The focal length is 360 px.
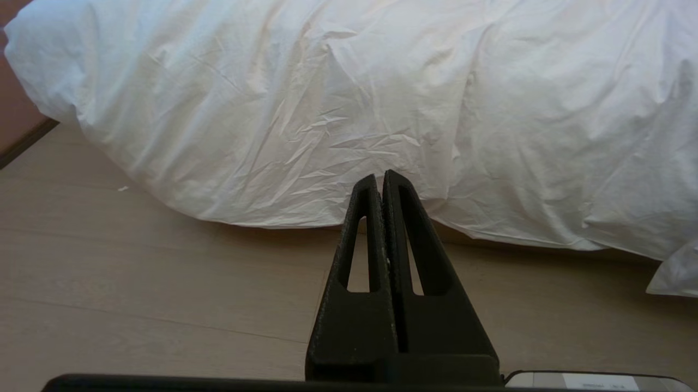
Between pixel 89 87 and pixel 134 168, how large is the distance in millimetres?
171

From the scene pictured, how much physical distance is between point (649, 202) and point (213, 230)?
3.321 feet

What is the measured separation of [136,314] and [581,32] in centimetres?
109.2

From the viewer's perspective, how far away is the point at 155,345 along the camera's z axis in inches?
32.53

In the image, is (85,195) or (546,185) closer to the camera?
(546,185)

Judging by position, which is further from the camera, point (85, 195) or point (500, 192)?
point (85, 195)

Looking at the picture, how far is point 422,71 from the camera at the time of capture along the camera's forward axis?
0.55m

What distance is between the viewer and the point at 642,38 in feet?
1.78

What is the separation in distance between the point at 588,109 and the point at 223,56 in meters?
0.60

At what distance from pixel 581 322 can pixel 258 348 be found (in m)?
0.75

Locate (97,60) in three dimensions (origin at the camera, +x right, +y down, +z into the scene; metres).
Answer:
(-0.470, -0.263, 0.663)

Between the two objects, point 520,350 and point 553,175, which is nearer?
point 553,175

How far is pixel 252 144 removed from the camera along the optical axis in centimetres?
65.4

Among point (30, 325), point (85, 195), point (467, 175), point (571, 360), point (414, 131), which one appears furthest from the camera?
point (85, 195)

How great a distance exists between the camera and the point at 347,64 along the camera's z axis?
0.58m

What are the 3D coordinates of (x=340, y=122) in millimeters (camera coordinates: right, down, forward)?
(-16, -135, 615)

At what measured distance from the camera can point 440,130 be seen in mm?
574

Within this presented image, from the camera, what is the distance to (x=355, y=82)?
57.7 cm

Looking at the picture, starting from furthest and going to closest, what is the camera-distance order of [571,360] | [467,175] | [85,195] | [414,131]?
[85,195], [571,360], [467,175], [414,131]

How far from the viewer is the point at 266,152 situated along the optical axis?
65.6 cm

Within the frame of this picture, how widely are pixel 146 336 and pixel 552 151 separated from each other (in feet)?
3.09

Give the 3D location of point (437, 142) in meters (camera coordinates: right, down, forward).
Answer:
(0.144, -0.095, 0.586)

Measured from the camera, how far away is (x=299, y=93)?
0.62m
